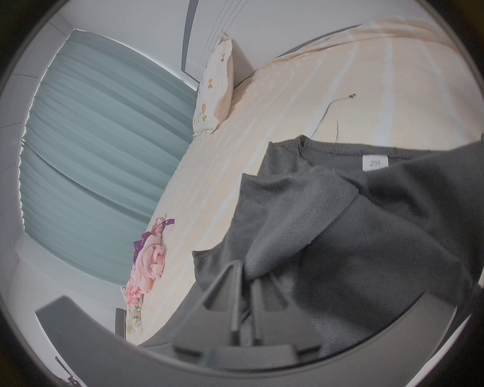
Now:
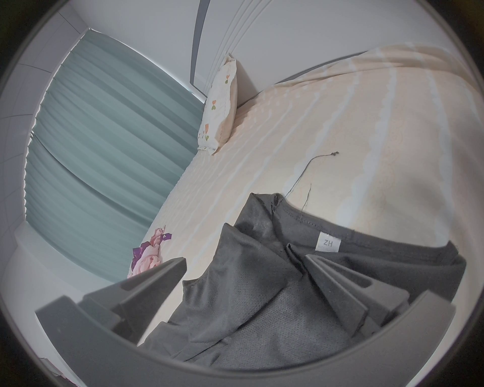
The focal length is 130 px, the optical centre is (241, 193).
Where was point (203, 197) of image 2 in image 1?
[208, 171]
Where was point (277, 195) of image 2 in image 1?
[303, 136]
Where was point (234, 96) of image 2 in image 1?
[231, 74]
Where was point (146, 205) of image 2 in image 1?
[144, 200]
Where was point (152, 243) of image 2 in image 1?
[153, 233]
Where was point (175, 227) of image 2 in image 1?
[178, 210]
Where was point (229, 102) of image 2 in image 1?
[226, 79]
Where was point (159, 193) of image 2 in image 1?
[156, 185]
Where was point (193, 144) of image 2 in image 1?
[188, 134]
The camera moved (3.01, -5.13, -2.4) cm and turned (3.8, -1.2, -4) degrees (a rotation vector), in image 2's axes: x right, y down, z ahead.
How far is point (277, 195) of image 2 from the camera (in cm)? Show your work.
Same point in image 1: (303, 136)
Lens distortion: too large to triangulate
Estimated depth ≈ 15.5 cm
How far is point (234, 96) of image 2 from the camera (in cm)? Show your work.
Same point in image 1: (231, 74)
Lens distortion: too large to triangulate
Estimated depth ≈ 47.3 cm
